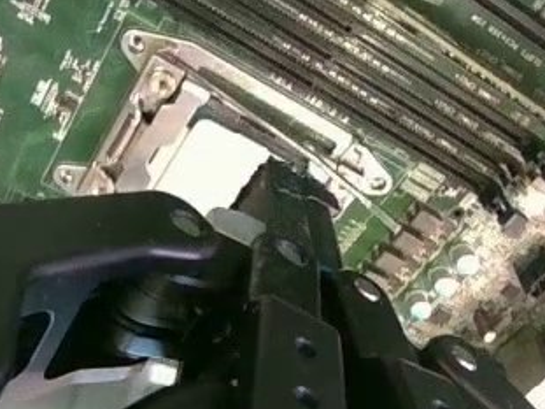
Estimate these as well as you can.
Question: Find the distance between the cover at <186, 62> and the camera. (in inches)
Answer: Approx. 8.6 inches

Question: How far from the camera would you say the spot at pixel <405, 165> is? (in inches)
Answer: Approx. 9.5 inches

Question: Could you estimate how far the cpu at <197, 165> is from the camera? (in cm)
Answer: Approx. 23.2 centimetres

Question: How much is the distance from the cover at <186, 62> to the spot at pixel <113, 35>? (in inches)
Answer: Approx. 1.0 inches

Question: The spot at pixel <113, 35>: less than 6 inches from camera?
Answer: Nope

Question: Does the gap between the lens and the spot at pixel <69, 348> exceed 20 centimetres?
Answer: Nope

